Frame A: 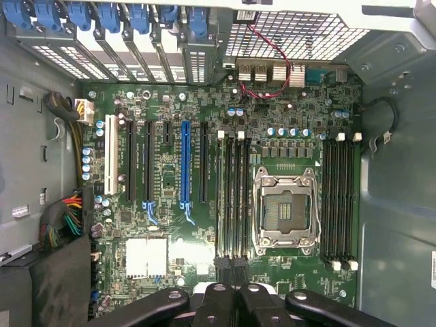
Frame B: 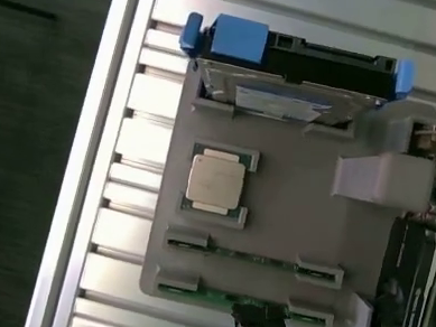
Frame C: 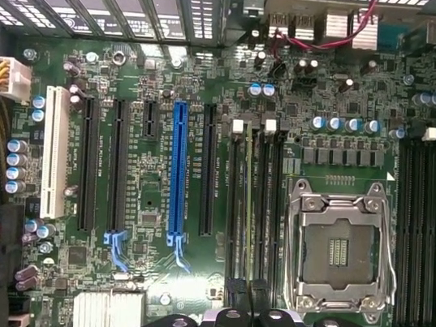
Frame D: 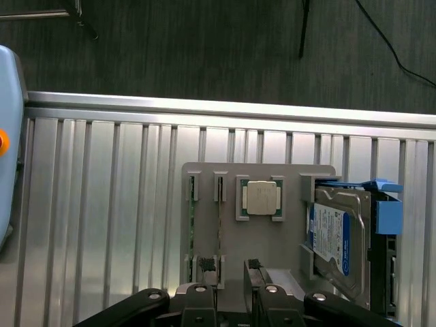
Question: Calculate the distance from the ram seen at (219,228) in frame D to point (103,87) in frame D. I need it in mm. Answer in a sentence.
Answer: The 3D distance between the ram seen at (219,228) in frame D and point (103,87) in frame D comes to 1096 millimeters.

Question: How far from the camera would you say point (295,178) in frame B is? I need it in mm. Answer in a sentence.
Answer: Relative to the camera, point (295,178) in frame B sits at a depth of 368 millimeters.

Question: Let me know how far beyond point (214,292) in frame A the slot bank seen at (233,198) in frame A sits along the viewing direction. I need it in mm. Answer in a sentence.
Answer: The range offset of the slot bank seen at (233,198) in frame A beyond point (214,292) in frame A is 217 millimeters.

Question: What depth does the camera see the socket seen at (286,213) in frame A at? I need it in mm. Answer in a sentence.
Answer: The socket seen at (286,213) in frame A sits 315 millimeters from the camera.

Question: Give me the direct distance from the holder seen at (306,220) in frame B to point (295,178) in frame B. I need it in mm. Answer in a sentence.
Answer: The distance from the holder seen at (306,220) in frame B to point (295,178) in frame B is 36 millimeters.

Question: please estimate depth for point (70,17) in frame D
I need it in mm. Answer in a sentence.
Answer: The camera sees point (70,17) in frame D at a depth of 1098 millimeters.

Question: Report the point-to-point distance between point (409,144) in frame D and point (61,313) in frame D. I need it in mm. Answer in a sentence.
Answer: The real-world distance between point (409,144) in frame D and point (61,313) in frame D is approximately 535 millimeters.

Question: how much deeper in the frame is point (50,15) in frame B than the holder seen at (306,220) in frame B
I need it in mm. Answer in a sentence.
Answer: The difference in camera distance, point (50,15) in frame B minus the holder seen at (306,220) in frame B, is 893 millimeters.

